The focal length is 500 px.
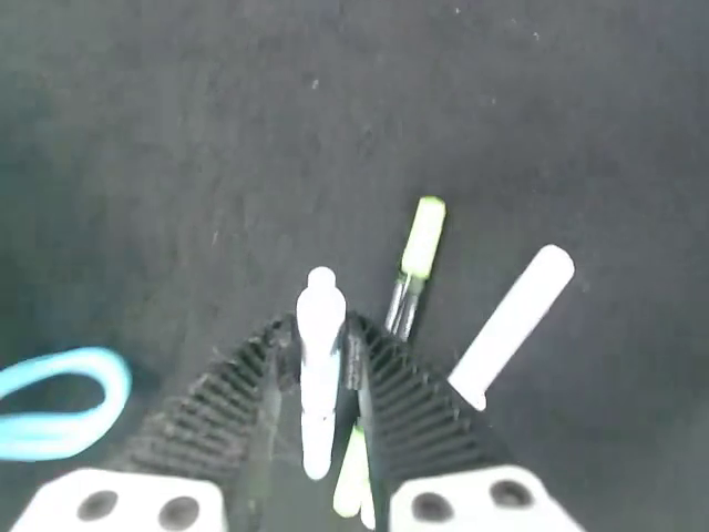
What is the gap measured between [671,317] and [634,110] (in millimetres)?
83

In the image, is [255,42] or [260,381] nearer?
[260,381]

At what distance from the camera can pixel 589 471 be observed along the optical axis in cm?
22.3

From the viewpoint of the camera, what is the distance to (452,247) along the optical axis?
7.36 inches

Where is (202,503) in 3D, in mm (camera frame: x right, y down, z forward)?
(-21, 35, 73)

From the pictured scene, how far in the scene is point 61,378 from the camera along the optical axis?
20.8 cm

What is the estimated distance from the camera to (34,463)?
222 mm

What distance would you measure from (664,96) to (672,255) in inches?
2.29

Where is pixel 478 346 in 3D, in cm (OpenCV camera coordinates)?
(5.1, 3.4, 19.9)

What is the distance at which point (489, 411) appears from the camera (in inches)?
8.36

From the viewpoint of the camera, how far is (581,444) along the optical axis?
0.715 feet

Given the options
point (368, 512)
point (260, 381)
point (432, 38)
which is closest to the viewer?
point (260, 381)

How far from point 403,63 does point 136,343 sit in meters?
0.15

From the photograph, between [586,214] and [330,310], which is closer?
[330,310]

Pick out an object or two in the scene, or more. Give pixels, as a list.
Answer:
- white pen [319,377]

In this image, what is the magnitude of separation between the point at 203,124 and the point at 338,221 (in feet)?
0.19

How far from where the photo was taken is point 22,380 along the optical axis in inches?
8.06

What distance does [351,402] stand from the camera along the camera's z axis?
0.21 meters
